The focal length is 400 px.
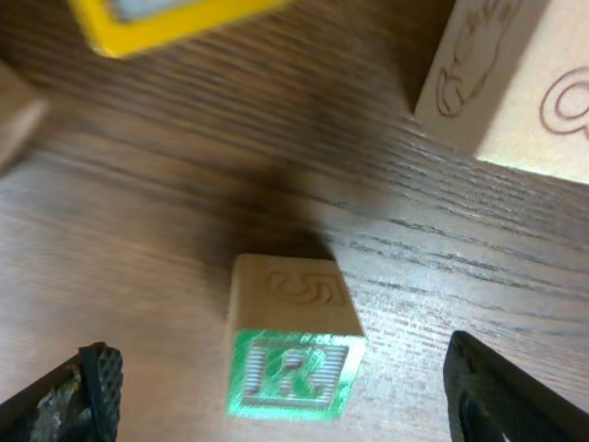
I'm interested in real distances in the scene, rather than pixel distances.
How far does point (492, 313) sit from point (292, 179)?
84 millimetres

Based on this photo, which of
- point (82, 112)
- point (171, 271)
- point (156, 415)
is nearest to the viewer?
point (82, 112)

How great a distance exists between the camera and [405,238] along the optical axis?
0.386ft

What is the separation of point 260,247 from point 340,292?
0.03 meters

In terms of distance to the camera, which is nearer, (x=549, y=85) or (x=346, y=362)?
(x=549, y=85)

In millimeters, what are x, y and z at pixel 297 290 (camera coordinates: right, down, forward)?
(1, 17, 101)

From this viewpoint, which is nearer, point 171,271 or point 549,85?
point 549,85

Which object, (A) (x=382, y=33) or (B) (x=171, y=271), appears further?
(B) (x=171, y=271)

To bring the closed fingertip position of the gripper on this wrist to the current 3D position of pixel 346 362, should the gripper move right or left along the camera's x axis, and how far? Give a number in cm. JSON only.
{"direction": "right", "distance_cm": 1.9}

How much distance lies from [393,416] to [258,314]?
99 millimetres

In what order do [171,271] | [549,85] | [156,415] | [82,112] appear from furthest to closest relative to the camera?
1. [156,415]
2. [171,271]
3. [82,112]
4. [549,85]

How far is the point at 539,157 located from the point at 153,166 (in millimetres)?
83

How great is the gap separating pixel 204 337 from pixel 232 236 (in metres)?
0.04

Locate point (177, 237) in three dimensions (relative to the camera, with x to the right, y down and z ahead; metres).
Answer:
(-0.033, 0.005, 0.109)

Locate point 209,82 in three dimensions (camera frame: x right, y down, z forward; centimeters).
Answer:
(-2.0, -3.2, 9.1)

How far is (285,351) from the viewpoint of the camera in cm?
8.9

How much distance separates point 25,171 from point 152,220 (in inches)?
1.31

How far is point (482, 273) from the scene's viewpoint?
0.418 ft

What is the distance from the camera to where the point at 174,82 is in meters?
0.09

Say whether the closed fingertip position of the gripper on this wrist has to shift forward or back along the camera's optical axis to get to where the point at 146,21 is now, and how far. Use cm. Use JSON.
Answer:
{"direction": "back", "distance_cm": 3.8}

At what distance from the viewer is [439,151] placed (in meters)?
0.11

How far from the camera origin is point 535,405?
0.07m

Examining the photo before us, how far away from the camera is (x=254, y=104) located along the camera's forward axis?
0.310 feet

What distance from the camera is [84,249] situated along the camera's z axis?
0.11m

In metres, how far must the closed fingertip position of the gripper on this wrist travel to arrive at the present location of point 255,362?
0.006

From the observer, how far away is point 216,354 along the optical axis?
131mm

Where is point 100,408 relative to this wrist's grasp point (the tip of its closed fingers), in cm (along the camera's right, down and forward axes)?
(-3.4, 0.5, -1.5)
